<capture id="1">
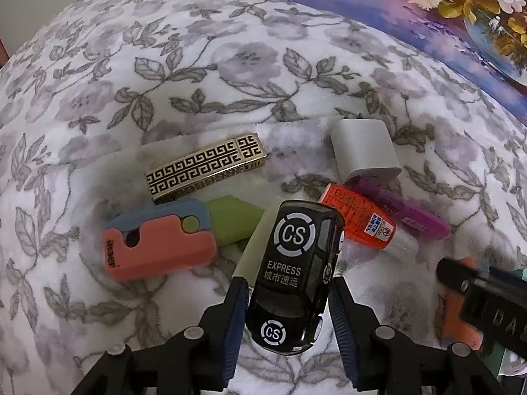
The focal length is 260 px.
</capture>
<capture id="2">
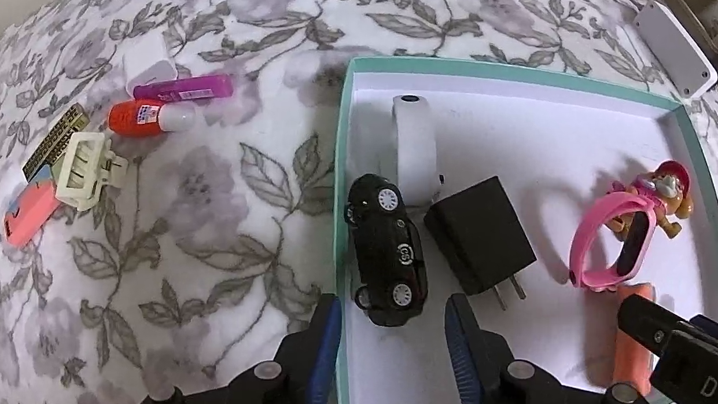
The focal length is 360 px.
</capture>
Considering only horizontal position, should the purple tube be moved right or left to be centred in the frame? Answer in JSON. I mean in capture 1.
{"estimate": "left"}
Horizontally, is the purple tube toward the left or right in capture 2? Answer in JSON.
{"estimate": "left"}
